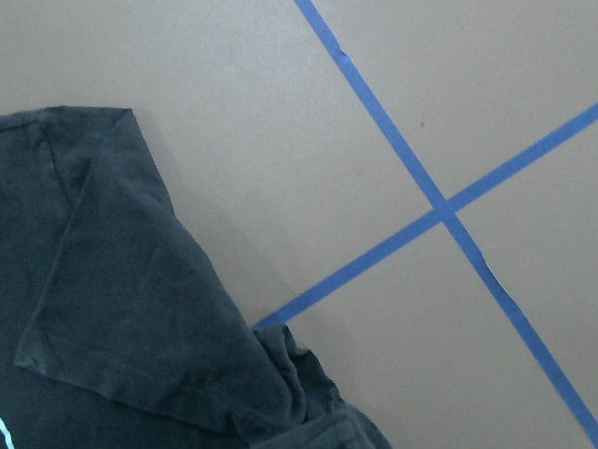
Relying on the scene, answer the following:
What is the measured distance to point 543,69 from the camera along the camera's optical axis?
1.140 ft

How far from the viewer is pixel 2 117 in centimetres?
36.5

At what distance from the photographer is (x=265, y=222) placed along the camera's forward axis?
345mm

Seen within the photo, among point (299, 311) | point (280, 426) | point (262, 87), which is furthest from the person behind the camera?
point (262, 87)

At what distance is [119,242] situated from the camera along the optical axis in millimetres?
335

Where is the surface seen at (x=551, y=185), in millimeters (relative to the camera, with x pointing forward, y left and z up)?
(336, -169, 26)

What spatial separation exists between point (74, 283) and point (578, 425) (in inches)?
13.19

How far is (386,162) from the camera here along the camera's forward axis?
345 mm

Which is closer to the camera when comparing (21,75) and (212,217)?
(212,217)

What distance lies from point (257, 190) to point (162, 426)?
163mm

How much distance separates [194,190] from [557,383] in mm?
268

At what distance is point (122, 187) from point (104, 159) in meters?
0.03

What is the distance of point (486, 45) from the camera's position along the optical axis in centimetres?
35.3

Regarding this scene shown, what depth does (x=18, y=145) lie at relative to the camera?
36.1 cm

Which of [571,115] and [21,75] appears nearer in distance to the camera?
[571,115]

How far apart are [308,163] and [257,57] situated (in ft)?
0.28

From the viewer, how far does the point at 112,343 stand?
338 millimetres

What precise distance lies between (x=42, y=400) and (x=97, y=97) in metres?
0.21

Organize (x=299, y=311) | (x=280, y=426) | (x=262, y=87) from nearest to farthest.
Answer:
(x=280, y=426) → (x=299, y=311) → (x=262, y=87)

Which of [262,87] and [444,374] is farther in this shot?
[262,87]

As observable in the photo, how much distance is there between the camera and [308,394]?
318 mm

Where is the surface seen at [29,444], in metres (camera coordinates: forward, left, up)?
(0.334, 0.174, -0.141)

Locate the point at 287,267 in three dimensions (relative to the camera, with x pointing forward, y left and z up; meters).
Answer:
(0.340, 0.008, -0.029)
